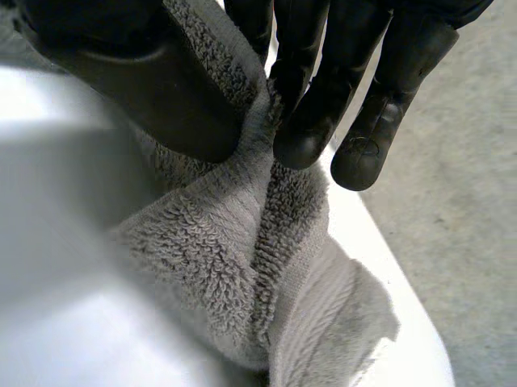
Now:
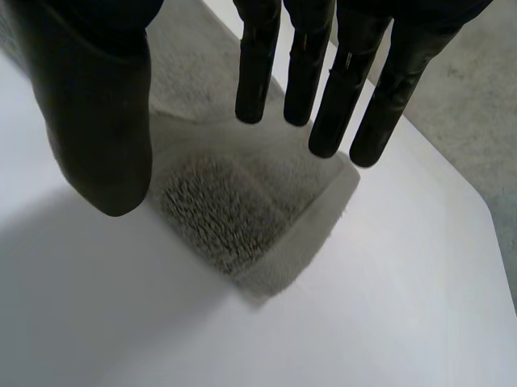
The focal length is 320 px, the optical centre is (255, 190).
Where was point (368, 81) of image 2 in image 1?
[363, 203]
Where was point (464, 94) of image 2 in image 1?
[446, 243]
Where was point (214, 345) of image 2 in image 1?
out of view
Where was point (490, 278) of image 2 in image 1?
out of view
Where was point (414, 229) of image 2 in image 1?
out of view
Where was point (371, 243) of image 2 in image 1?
out of view
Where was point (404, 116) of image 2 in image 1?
[388, 245]
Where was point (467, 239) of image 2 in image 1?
out of view
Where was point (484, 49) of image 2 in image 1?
[470, 211]
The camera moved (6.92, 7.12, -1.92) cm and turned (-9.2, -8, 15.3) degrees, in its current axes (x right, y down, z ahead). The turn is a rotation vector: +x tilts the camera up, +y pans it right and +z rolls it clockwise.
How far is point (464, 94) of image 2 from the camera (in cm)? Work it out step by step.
Match in image 1: (446, 243)
Lens distortion: small
With the camera's turn undone = (446, 243) rotated by (9.2, 8, -15.3) degrees = (513, 131)
Disparity in x = 513 − 464 = 49 px
Pixels from centre = 513 − 255 = 258 px
Depth = (focal length × move right − pixels from centre × move ahead) ÷ disparity = (320 × 6.92 − 258 × (-1.92)) ÷ 49 = (2214.4 − (-495.36)) ÷ 49 = 2709.76 ÷ 49 = 55.3 cm
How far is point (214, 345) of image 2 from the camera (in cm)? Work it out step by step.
Match in image 1: out of view, so can't triangulate
Depth ≈ 14.2 cm
